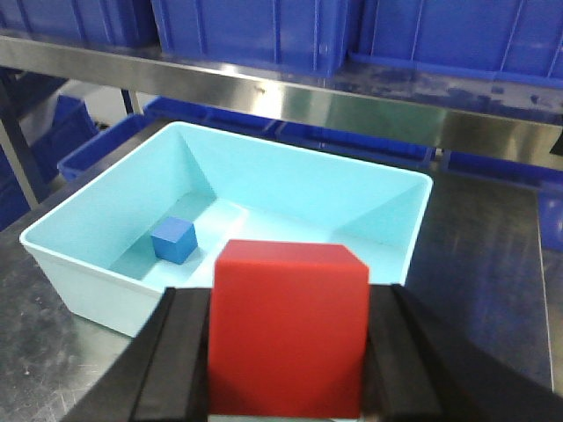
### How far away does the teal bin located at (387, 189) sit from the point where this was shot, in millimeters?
468

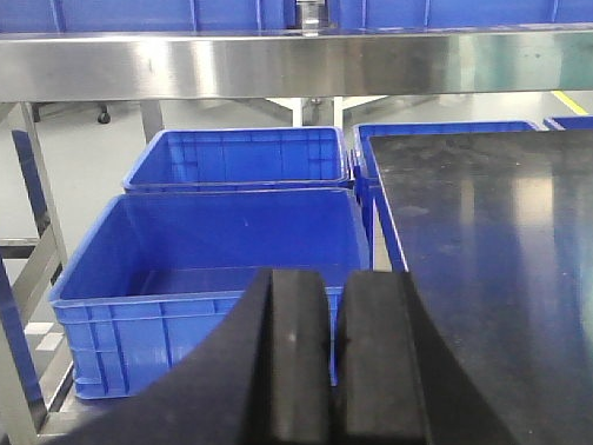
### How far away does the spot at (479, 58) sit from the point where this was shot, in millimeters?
549

